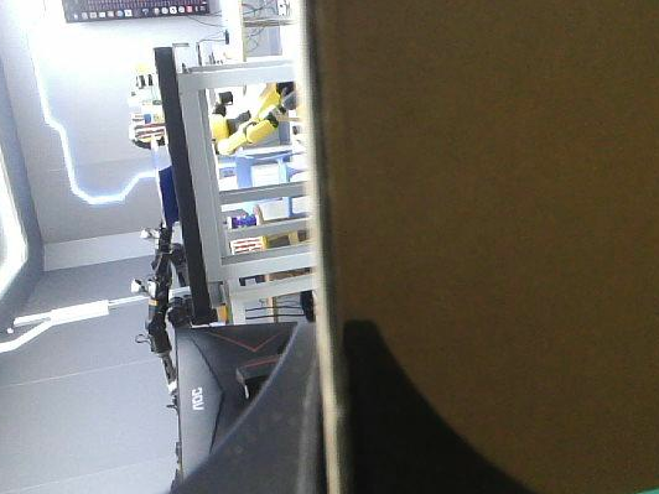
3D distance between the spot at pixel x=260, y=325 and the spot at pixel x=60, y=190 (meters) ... 4.27
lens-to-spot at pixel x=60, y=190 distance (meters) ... 5.59
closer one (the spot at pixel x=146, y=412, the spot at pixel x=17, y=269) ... spot at pixel x=146, y=412
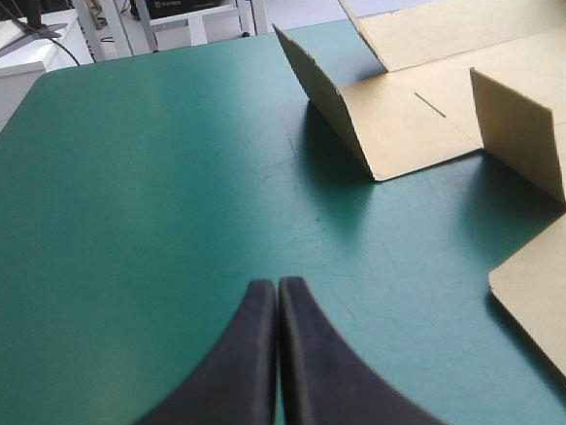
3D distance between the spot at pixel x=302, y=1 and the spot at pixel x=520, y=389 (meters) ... 2.67
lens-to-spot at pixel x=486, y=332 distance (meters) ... 0.30
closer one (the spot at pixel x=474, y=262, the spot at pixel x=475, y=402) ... spot at pixel x=475, y=402
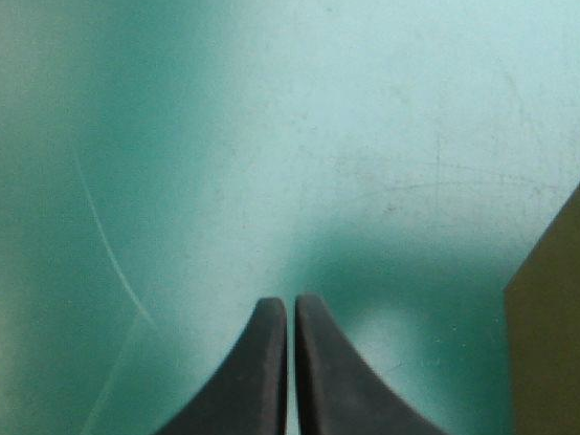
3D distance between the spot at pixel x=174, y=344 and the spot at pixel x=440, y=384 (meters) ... 0.15
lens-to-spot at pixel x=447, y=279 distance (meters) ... 0.32
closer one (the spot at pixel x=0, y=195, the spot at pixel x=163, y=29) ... spot at pixel x=0, y=195
